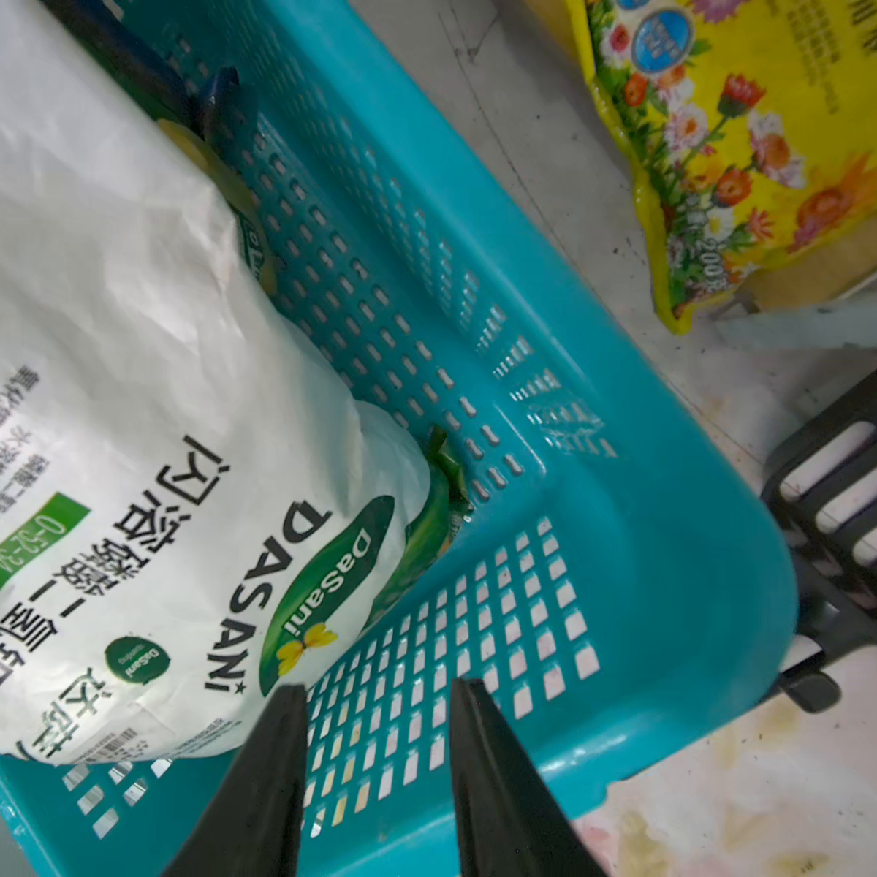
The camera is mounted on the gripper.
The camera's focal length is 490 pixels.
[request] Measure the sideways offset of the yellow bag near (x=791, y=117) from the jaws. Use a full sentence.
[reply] The side-to-side move that centers the gripper on the yellow bag near (x=791, y=117) is 10.7 cm right.
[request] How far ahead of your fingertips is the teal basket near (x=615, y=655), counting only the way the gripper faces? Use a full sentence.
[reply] Depth-wise, along the approach, the teal basket near (x=615, y=655) lies in front of the fingers by 2.5 cm.
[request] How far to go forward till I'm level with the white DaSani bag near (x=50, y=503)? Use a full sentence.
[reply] In the pointing direction, the distance still to close between the jaws and the white DaSani bag near (x=50, y=503) is 3.0 cm.
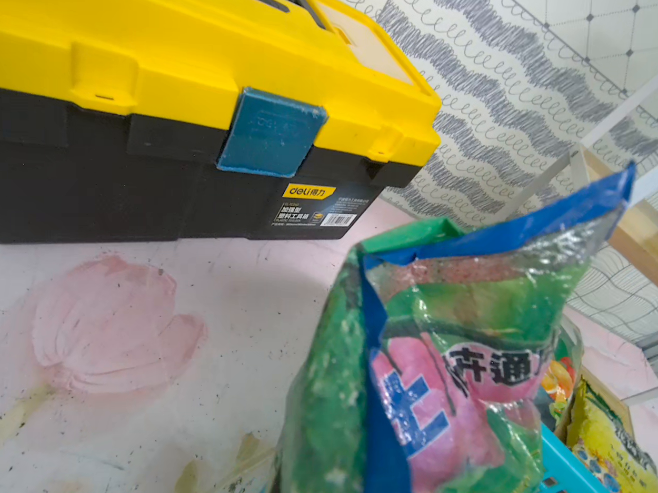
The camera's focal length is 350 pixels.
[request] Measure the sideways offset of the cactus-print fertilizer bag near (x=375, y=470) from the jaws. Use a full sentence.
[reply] The side-to-side move that centers the gripper on the cactus-print fertilizer bag near (x=375, y=470) is 1.3 cm right.
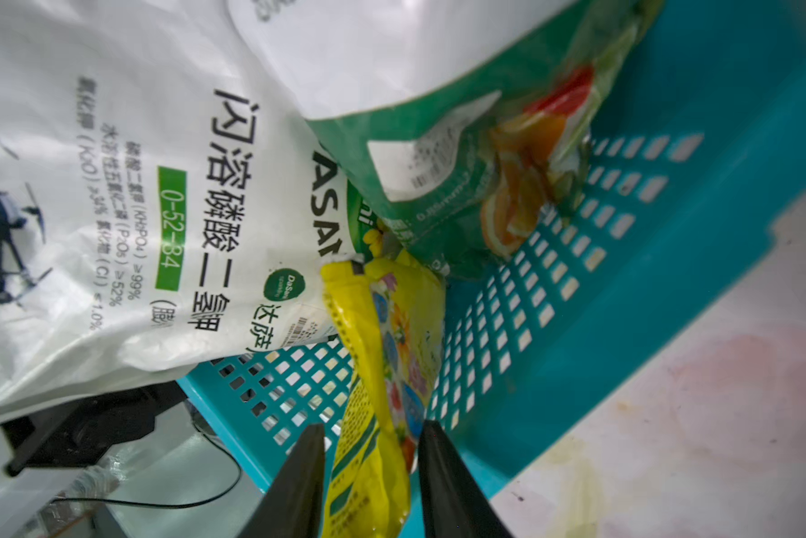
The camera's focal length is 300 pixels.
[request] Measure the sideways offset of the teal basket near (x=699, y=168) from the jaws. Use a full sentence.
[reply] The side-to-side move that centers the gripper on the teal basket near (x=699, y=168) is 6.9 cm right.
